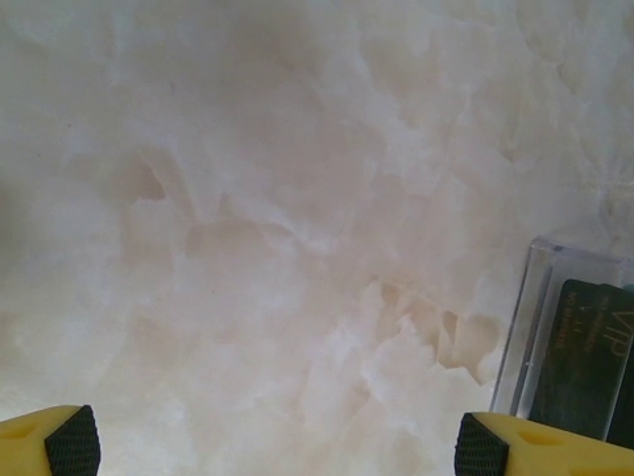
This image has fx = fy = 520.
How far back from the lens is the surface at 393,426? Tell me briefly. The camera is 20.0 cm from the surface at 393,426.
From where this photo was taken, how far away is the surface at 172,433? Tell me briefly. 14.5 cm from the camera.
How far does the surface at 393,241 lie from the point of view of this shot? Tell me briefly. I'd say 18.3 cm.
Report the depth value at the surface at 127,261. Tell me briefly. I'd say 12.9 cm.
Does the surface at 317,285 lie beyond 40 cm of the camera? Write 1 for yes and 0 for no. 0
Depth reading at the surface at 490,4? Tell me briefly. I'd say 19.1 cm.
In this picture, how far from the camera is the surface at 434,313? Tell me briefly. 20.2 cm, roughly.
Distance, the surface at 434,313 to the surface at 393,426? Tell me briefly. Just about 4.6 cm.
